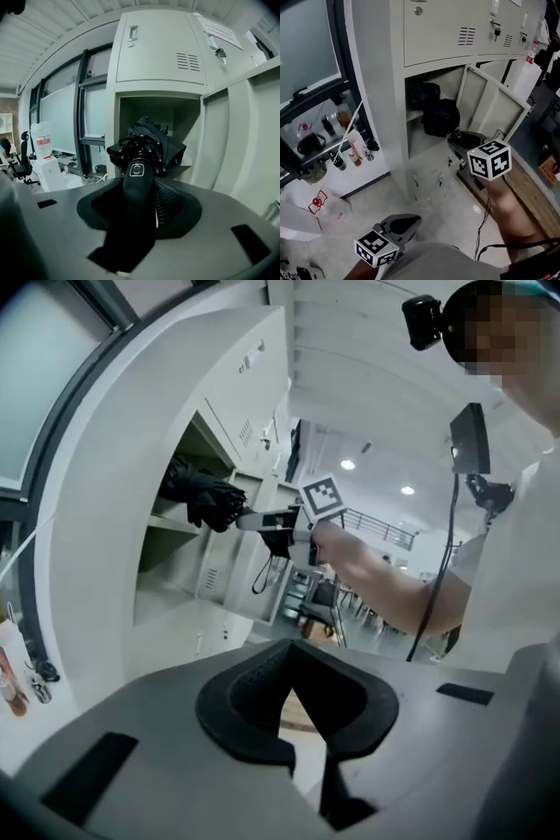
3D dist the umbrella at (x=203, y=493) to point (x=274, y=500): 23.4 cm
point (x=274, y=500) distance to camera: 46.8 cm
the umbrella at (x=203, y=493) observed depth: 28.0 cm
point (x=341, y=449) camera depth: 446.7 cm
point (x=152, y=645)/point (x=210, y=539) closer to camera: point (x=152, y=645)
3D dist point (x=263, y=544) to point (x=152, y=645): 38.8 cm
estimated depth of point (x=263, y=544): 47.1 cm
